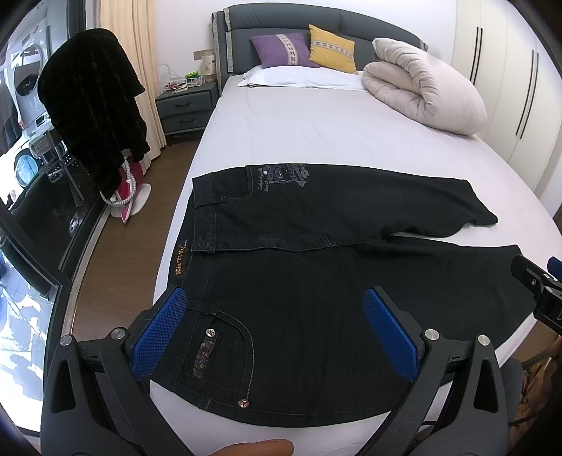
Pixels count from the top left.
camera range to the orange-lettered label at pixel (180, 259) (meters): 0.383
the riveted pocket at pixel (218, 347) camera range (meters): 0.268
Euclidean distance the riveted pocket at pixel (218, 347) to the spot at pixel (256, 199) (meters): 0.323
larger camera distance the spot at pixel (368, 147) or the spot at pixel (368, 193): spot at pixel (368, 147)
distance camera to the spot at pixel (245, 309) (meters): 0.314
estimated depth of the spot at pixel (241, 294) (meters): 0.332
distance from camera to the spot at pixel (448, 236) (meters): 0.398
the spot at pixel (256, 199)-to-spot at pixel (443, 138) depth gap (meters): 0.344
